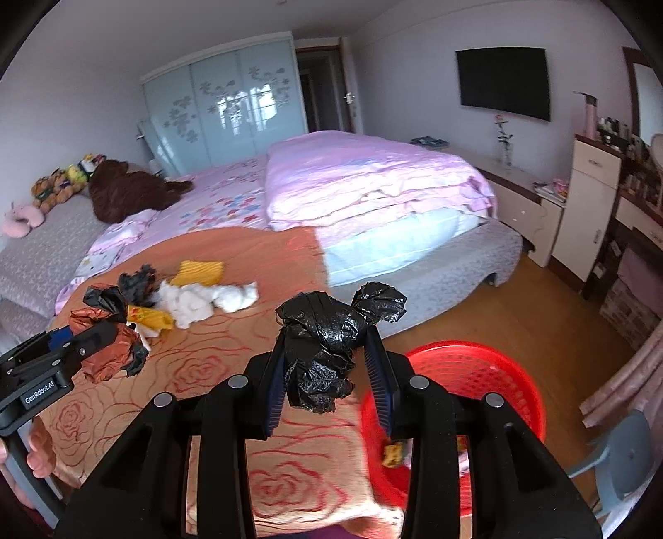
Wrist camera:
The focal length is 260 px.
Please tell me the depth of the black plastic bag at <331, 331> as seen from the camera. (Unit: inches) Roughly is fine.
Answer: About 4 inches
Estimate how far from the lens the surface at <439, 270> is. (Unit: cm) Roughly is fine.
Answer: About 83 centimetres
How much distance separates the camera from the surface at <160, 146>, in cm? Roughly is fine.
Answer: About 272 centimetres
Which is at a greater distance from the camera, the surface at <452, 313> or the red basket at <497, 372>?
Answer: The surface at <452, 313>
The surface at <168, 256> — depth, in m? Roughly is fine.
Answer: About 0.46 metres
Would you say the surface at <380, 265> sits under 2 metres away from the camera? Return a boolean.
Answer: True
